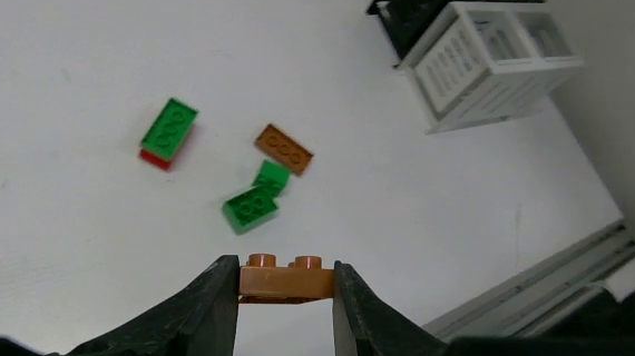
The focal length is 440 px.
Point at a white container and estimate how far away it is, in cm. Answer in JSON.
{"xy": [487, 58], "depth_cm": 49.7}
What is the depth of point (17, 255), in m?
0.364
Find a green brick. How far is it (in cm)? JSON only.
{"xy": [163, 139], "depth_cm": 42.7}
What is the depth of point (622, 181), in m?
0.734
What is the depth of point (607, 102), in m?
0.721
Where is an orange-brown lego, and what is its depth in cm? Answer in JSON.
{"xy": [272, 141], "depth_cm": 49.5}
